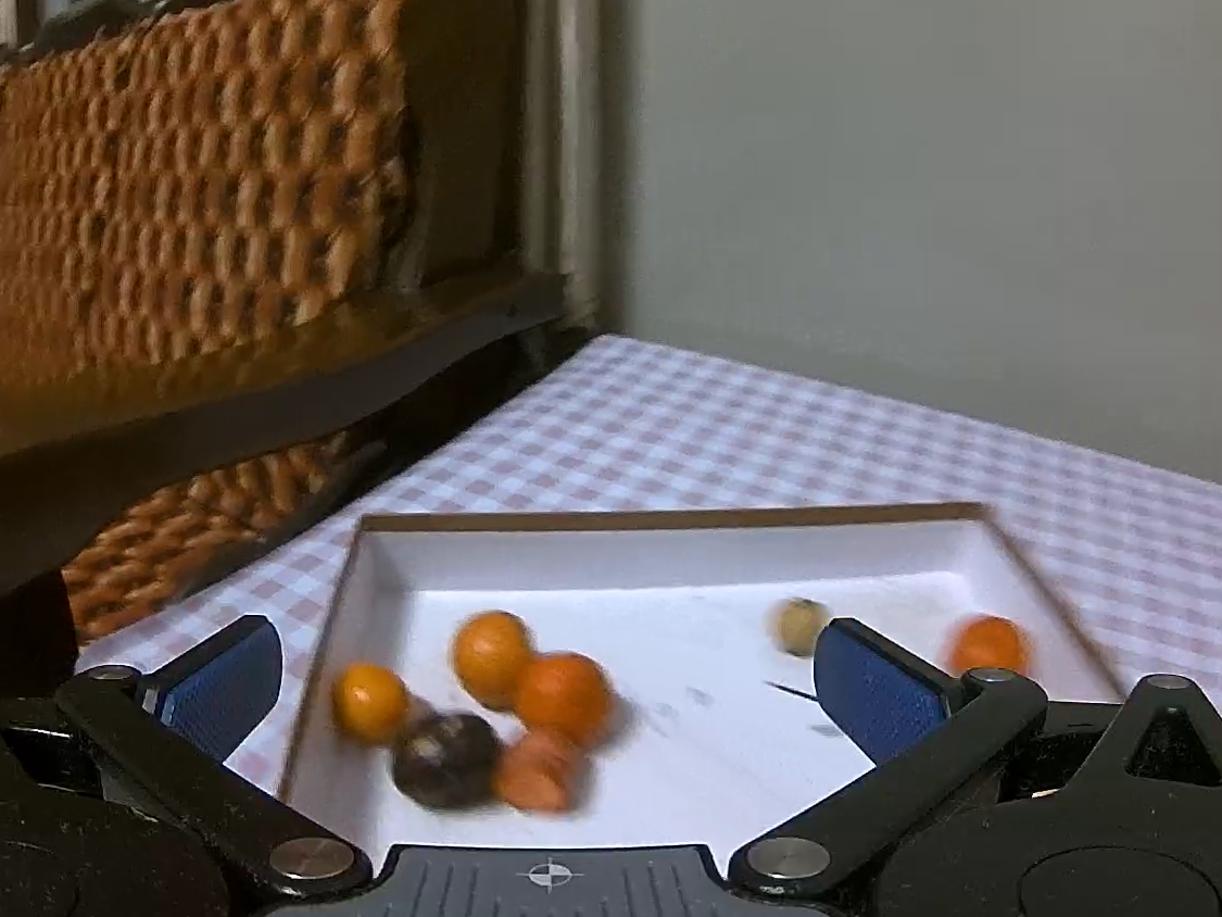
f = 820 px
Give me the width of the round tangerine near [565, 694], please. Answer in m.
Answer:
0.038
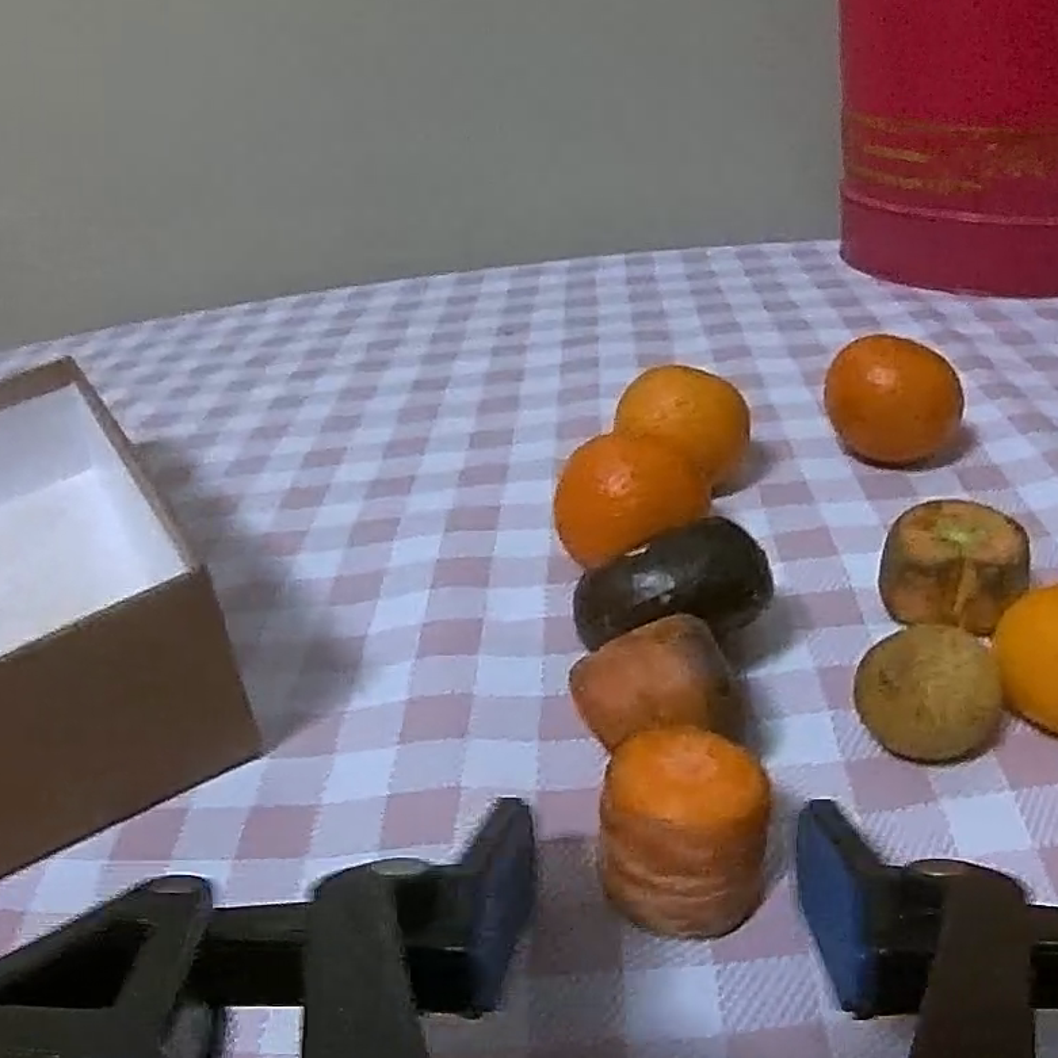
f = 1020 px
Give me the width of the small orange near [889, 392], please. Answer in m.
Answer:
0.042
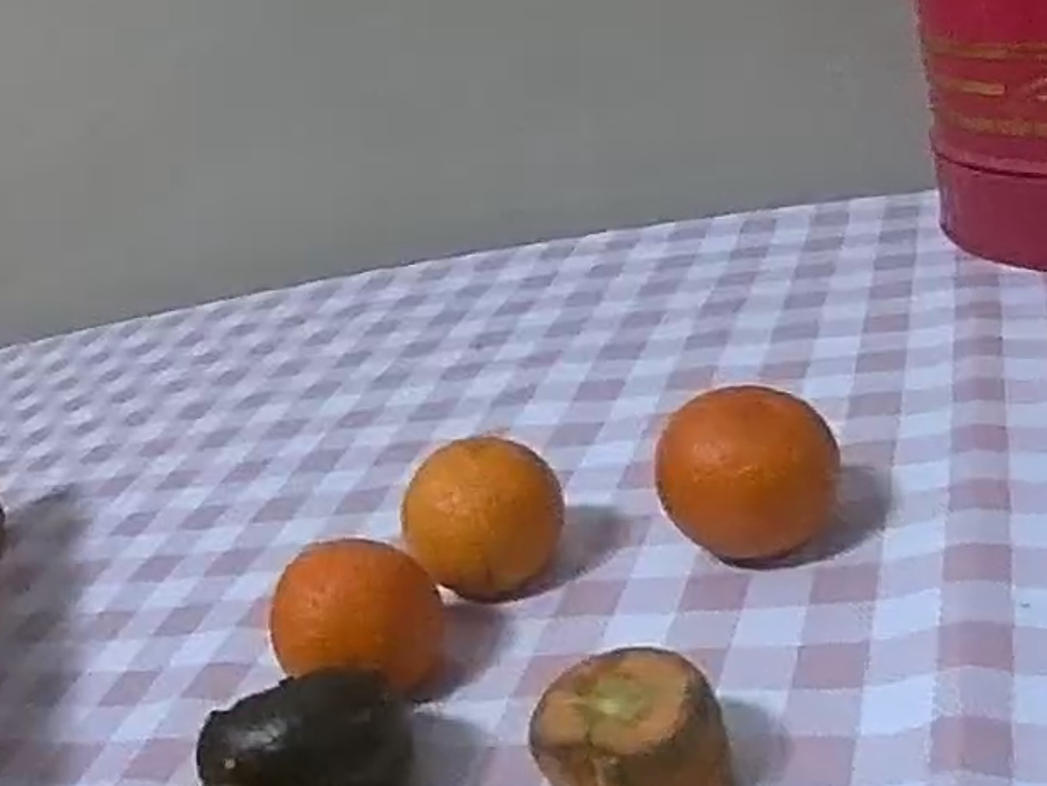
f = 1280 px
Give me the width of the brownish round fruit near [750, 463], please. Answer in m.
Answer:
0.041
